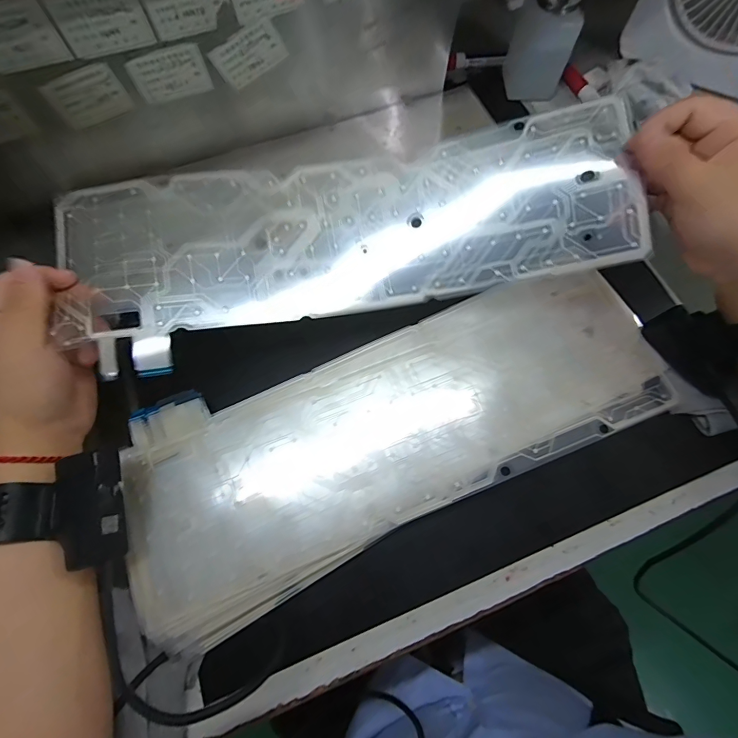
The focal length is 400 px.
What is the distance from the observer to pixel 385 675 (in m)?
0.400

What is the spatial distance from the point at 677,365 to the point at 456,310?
7.38 inches

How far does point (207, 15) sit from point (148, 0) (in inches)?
1.59

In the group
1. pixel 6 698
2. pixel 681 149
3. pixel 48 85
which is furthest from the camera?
pixel 48 85

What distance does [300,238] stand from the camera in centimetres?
31.6

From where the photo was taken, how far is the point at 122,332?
273 millimetres

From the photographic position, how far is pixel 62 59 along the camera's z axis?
30.4cm

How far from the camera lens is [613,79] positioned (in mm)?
460

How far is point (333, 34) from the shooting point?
357 mm

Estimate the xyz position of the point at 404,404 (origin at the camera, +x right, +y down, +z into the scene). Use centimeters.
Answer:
(2.8, 2.8, 32.0)

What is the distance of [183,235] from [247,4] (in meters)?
0.191

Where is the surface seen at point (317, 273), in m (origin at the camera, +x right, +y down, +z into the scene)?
(-0.040, -0.075, 0.316)

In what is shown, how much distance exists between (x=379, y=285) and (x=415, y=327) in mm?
50

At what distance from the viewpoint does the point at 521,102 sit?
465 millimetres

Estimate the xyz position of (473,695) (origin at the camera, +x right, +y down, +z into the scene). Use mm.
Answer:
(97, 303, 372)

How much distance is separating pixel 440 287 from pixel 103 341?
0.245 meters

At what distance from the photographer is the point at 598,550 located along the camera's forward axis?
11.82 inches

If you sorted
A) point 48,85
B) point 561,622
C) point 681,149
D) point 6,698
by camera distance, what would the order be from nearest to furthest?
point 6,698 < point 681,149 < point 48,85 < point 561,622

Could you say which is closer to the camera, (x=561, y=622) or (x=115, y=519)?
(x=115, y=519)

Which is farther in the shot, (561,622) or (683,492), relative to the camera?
(561,622)

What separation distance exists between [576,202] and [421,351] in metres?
0.159

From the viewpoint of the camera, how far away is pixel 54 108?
1.077ft

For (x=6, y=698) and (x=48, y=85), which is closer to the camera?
(x=6, y=698)
